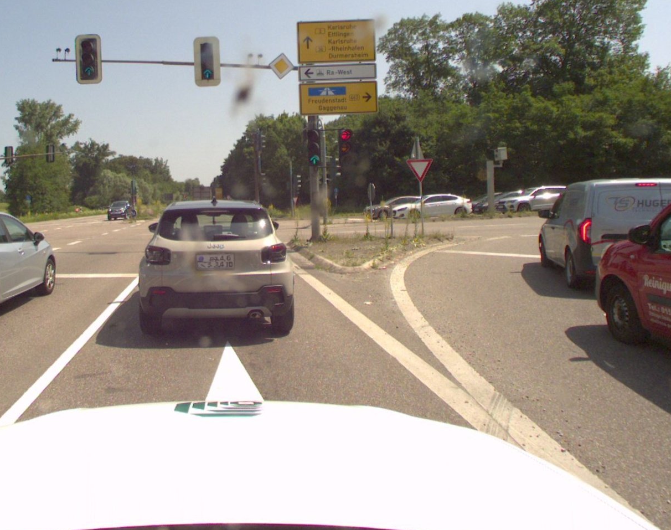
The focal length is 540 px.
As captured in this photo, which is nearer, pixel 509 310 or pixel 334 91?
pixel 509 310

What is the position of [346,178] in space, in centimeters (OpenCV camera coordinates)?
(75, -958, 6098)

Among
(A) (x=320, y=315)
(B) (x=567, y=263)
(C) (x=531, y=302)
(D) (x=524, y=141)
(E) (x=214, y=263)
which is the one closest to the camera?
(E) (x=214, y=263)

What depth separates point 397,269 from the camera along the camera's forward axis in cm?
1182

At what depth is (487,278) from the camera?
10.8 m

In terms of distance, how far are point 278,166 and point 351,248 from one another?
179 feet

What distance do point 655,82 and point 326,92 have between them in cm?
4933

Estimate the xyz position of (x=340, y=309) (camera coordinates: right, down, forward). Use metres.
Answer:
(-0.02, 0.57, 7.66)

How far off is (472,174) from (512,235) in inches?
1478

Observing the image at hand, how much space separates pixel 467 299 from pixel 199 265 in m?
4.66

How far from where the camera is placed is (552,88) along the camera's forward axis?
64.0 meters

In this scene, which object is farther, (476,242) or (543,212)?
(476,242)

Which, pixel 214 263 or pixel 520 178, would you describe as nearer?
pixel 214 263

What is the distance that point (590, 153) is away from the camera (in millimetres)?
49785

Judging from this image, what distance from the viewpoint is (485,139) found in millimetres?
51775

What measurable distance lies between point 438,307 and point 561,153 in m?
46.2

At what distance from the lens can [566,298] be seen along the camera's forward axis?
30.0 feet

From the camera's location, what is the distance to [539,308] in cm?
825

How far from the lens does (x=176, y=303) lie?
548 cm

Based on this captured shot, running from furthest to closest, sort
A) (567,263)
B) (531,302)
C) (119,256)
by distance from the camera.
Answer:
(119,256) → (567,263) → (531,302)

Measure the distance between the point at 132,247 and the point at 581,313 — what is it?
13.2 meters

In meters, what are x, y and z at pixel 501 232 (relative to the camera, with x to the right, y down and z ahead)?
(5.80, -1.33, 21.95)

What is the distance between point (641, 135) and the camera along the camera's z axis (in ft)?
170
